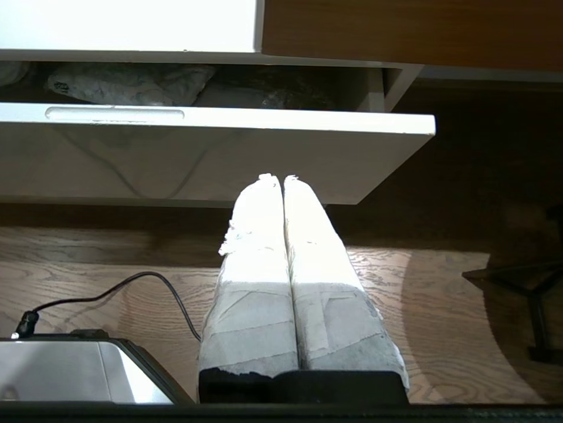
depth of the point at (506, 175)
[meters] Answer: Somewhere near 0.950 m.
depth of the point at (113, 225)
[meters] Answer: Somewhere near 0.858 m.
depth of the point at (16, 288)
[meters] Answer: Somewhere near 0.807 m.
